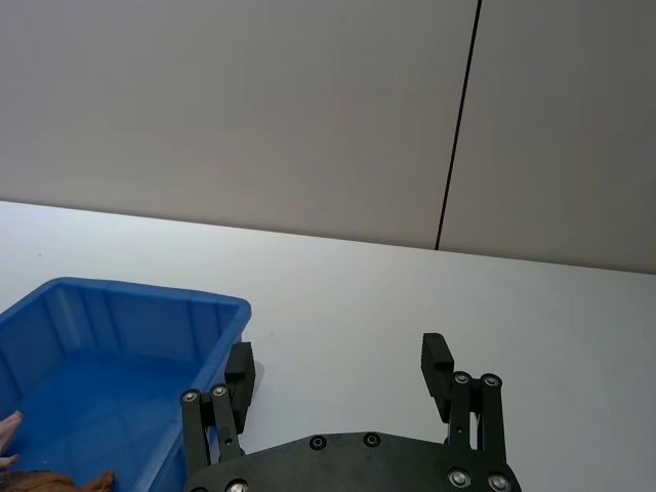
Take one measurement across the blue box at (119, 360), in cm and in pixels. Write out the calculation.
Real span ~ 13.9 cm
Endpoints: (106, 469), (129, 283)
Span in pixels = sqrt((129 - 106)**2 + (469 - 283)**2) = 187 px
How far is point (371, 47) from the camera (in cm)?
47.3
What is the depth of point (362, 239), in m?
0.592
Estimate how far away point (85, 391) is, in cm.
32.3
